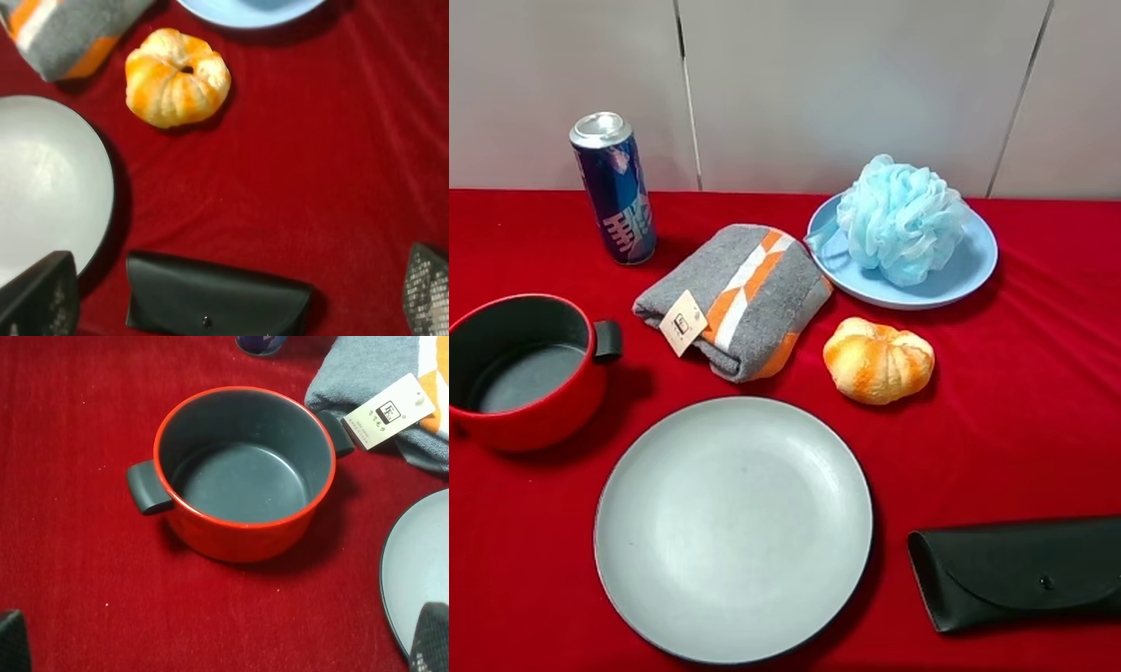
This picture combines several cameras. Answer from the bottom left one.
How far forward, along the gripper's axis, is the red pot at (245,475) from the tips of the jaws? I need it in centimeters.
28.2 centimeters
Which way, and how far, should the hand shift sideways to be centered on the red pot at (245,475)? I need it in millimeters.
42 millimeters right
